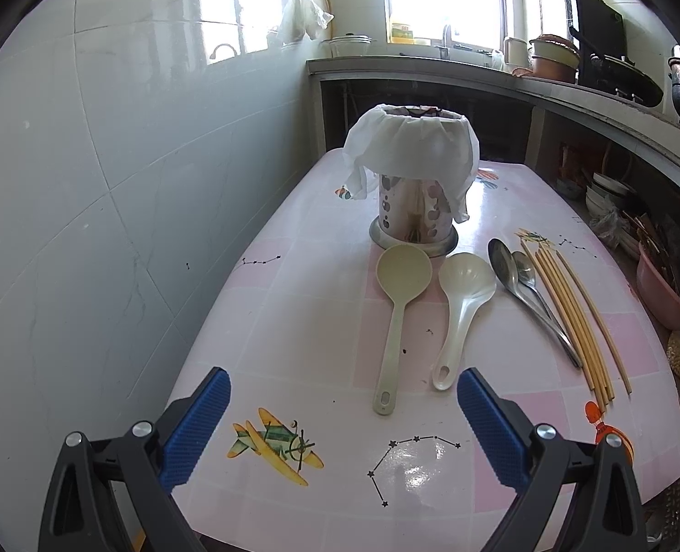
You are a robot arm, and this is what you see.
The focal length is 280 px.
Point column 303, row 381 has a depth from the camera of 21.4 cm.
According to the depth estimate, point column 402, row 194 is 29.7 cm from the camera.
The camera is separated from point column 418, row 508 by 13.1 cm.
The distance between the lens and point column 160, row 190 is 43.5 cm.
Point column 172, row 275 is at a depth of 49.8 cm.
